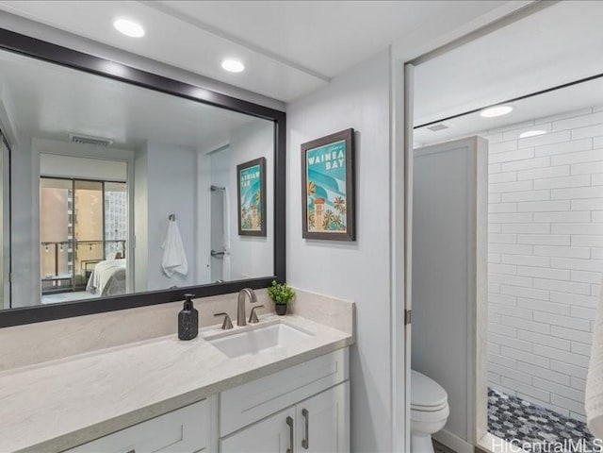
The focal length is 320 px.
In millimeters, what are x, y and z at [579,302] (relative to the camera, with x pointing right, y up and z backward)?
(2023, -551, -2307)

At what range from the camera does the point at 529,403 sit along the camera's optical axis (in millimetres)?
2518

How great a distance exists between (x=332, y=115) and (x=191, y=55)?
754 millimetres

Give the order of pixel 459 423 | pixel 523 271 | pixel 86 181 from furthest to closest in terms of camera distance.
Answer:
1. pixel 523 271
2. pixel 459 423
3. pixel 86 181

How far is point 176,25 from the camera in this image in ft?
4.13

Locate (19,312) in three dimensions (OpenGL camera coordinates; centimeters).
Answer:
(-111, -34, -125)

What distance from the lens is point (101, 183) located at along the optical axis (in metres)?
1.61

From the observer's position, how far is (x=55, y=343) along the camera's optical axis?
1.31 metres

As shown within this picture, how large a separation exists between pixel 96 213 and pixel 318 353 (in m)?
1.28

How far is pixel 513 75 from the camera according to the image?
1766 millimetres

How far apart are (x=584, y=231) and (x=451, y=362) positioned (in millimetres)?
1368

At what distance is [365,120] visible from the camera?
1579 millimetres

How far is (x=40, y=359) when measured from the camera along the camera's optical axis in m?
1.28

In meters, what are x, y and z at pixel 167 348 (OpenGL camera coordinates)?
(-0.61, -0.56, -1.44)

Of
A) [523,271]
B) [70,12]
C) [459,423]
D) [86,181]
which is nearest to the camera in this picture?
[70,12]

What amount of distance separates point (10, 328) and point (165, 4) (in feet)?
4.48

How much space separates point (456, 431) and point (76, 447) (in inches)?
82.9

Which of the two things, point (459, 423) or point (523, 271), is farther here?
point (523, 271)

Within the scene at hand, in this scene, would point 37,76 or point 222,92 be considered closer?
point 37,76

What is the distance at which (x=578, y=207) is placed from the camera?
231 centimetres

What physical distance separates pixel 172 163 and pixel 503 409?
298cm

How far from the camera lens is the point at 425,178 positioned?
7.30ft

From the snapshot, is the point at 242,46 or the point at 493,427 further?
the point at 493,427
